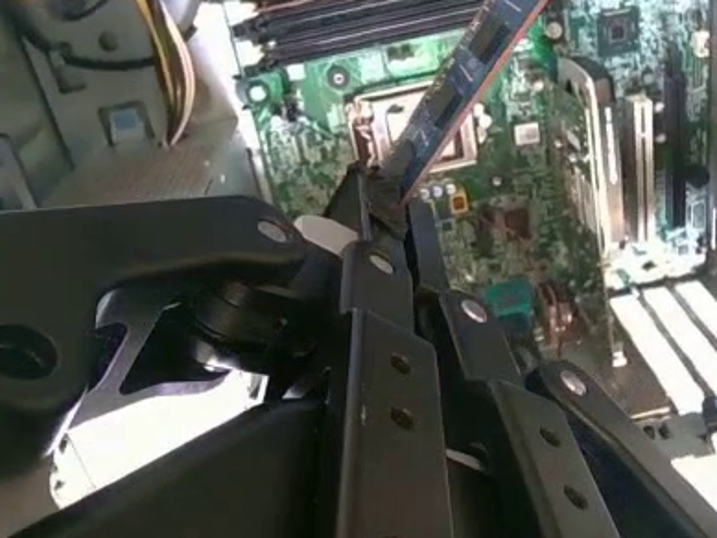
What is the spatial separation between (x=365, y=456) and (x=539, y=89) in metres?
0.334

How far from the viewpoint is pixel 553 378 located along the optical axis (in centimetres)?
11.4

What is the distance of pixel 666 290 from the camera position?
17.39 inches

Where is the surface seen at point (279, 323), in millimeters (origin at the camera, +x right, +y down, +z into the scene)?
(-12, 8, 114)

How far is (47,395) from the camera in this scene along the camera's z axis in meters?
0.067

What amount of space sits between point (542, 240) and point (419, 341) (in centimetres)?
34.5

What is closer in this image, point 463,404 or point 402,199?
point 463,404

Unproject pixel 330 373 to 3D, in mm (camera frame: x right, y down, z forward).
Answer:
(-4, 13, 94)

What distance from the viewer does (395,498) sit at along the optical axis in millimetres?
71

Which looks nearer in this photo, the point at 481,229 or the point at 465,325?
the point at 465,325

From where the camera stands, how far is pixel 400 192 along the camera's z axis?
0.516ft

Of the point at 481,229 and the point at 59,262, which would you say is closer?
the point at 59,262

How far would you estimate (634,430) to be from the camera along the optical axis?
110 mm

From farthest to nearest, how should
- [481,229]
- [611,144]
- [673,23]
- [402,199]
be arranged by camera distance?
[481,229]
[673,23]
[611,144]
[402,199]

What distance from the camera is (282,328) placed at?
0.114m

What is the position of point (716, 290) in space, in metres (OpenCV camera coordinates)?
(0.212, 0.013, 0.430)

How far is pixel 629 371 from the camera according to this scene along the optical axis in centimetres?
38.2

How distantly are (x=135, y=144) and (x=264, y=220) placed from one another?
0.308m

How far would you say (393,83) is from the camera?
0.383 meters

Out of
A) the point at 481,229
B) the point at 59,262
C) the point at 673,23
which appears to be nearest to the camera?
the point at 59,262

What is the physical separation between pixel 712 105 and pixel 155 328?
375 millimetres

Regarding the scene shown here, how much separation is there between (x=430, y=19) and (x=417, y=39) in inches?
0.55

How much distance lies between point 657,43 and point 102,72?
11.52 inches
